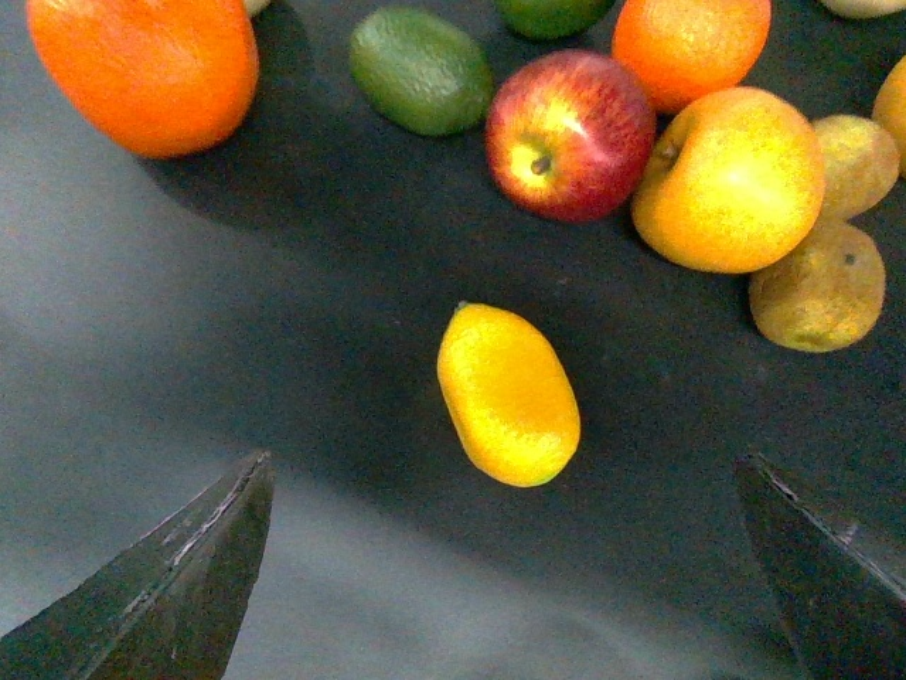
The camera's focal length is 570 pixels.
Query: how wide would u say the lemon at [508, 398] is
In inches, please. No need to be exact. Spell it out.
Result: two inches
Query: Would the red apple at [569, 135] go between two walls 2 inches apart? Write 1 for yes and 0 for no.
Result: 0
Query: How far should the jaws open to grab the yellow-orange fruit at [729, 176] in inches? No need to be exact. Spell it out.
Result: three inches
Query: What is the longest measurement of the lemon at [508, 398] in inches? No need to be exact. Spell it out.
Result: three inches
